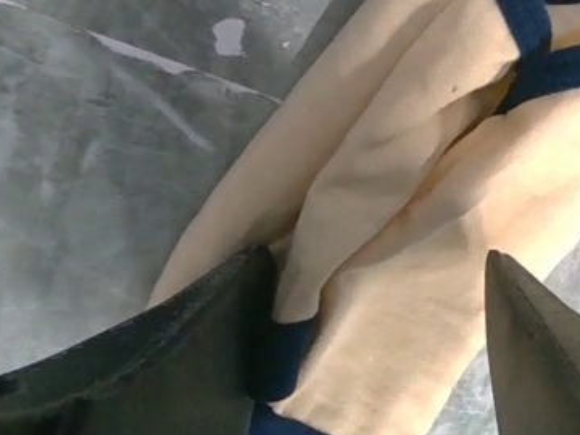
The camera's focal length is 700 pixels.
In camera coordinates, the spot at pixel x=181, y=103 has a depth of 5.2 in.
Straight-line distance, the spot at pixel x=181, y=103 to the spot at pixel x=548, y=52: 2.8 in.
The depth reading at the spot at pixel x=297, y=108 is 5.3 in.
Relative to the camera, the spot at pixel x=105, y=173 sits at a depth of 5.3 in.
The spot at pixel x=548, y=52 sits 5.0 in from the camera.
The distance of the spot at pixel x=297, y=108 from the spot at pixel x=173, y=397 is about 2.4 in.
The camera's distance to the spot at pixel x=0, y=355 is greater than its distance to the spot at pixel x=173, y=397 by 2.0 in.
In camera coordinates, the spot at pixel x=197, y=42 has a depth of 5.1 in.
